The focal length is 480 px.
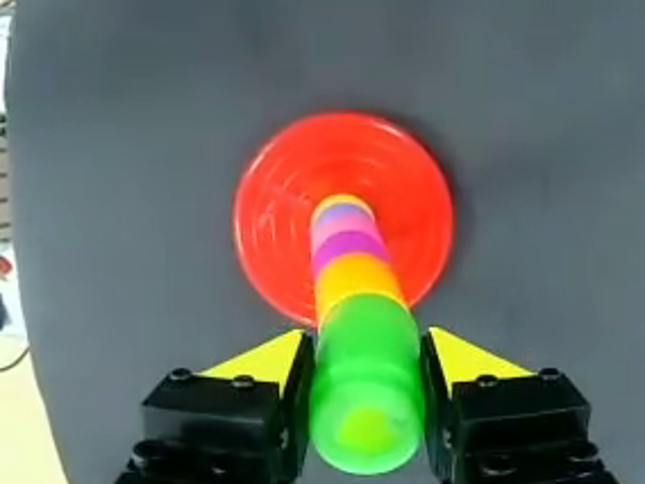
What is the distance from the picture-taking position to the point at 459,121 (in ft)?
1.19

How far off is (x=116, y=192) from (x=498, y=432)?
1.251 ft

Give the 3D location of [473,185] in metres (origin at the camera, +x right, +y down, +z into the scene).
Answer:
(0.121, -0.044, 0.371)

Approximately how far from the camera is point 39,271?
1.332 ft

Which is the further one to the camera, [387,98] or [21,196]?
[21,196]

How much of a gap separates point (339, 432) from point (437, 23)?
34.4 centimetres

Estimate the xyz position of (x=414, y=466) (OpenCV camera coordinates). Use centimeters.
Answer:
(7.9, 21.6, 41.4)

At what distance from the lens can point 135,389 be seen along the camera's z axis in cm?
41.7

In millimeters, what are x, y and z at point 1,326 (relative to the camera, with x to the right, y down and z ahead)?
(-682, 206, 844)

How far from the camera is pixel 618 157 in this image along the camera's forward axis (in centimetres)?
35.9

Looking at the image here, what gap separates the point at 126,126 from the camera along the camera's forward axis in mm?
380

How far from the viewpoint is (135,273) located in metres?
0.40

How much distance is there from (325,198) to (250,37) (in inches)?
5.76

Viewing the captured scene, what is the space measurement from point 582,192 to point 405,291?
0.576 feet

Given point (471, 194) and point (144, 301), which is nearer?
point (471, 194)

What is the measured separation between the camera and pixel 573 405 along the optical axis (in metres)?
0.08

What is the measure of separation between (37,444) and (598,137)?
1.73 m

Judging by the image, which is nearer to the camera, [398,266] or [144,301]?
[398,266]

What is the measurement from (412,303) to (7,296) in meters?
0.86

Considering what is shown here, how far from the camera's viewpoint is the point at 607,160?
1.180 feet

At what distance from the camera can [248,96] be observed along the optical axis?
370 mm
